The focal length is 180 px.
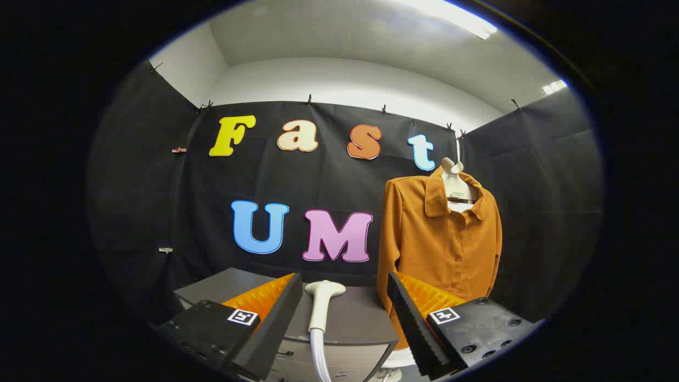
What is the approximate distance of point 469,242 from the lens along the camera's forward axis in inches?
15.03

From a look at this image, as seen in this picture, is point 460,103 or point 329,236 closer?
point 329,236

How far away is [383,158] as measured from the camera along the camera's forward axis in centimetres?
105.6

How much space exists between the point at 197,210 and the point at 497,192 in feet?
6.052

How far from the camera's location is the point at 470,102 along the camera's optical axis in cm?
136.5

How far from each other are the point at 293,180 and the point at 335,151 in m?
0.313

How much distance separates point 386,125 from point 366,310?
1172 millimetres

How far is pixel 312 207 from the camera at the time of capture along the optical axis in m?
0.940

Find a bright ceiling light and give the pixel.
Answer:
[457, 17]

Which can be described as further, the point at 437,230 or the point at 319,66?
the point at 319,66

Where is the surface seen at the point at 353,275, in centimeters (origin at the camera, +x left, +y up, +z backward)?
(-7.4, -53.2, -88.1)

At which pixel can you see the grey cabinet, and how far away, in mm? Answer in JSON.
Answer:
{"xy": [233, 287], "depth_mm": 375}

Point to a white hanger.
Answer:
(455,181)

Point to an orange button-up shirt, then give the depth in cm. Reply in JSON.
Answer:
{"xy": [443, 241], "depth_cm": 39.1}

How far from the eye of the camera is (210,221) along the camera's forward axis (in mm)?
838

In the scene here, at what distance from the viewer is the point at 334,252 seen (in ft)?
2.954

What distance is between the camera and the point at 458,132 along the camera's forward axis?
1.219 metres

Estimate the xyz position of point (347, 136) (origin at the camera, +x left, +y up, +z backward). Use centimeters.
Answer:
(-5.0, 38.9, -105.6)

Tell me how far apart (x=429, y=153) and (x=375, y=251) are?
2.737 feet

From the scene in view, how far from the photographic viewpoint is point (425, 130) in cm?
115.1

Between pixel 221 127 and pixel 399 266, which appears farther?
pixel 221 127
